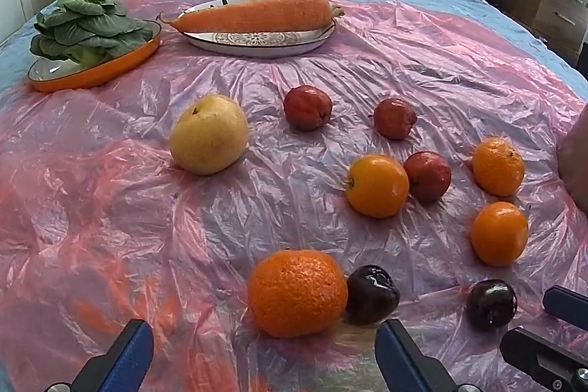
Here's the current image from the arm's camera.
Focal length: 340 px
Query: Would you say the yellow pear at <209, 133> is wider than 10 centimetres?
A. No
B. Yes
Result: A. No
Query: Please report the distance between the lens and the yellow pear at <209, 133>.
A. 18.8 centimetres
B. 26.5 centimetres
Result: A. 18.8 centimetres
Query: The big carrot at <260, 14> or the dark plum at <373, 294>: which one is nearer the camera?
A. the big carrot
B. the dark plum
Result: B. the dark plum
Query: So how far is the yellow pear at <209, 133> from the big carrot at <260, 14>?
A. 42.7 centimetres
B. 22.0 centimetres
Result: B. 22.0 centimetres
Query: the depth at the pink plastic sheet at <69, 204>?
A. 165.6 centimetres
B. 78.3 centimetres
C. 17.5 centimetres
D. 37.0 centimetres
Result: C. 17.5 centimetres
